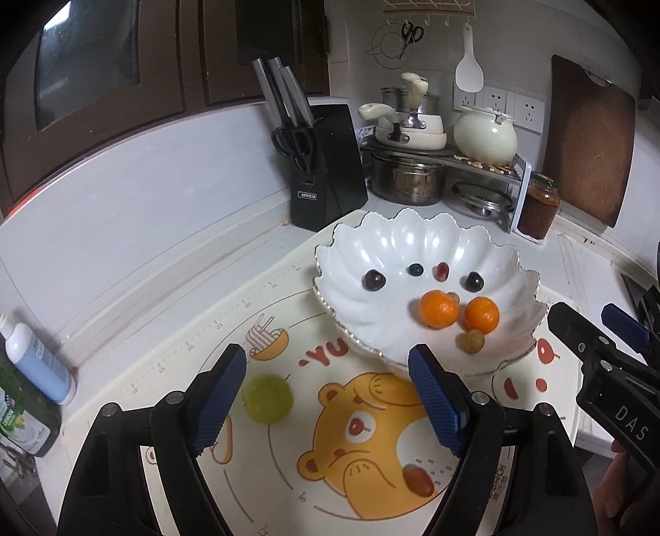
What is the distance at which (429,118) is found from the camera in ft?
1.462

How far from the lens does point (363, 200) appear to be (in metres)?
0.536

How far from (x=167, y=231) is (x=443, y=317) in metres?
0.403

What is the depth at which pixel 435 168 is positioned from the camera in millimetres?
497

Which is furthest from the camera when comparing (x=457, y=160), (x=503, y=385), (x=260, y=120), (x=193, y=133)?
(x=457, y=160)

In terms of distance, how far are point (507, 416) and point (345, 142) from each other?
1.498 ft

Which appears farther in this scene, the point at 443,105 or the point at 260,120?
the point at 443,105

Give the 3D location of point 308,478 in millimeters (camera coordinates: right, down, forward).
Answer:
(-16, 170, 168)

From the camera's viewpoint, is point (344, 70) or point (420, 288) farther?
point (344, 70)

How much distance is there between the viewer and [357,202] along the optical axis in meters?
0.520

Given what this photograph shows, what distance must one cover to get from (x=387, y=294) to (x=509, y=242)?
343 millimetres

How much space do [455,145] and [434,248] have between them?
1.246 ft

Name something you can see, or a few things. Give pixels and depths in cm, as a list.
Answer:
- mat (288, 487): 16.1 cm
- red grape (419, 479): 15.7 cm
- bowl (413, 243): 37.5 cm
- blueberry (415, 270): 34.6 cm
- green fruit (267, 398): 19.1 cm

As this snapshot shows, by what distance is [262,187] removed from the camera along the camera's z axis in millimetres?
458

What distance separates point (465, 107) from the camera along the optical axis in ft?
1.298

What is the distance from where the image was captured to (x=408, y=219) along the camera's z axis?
0.377 metres

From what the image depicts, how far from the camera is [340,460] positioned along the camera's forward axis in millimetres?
181

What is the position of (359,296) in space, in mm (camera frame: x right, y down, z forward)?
(41, 20, 323)
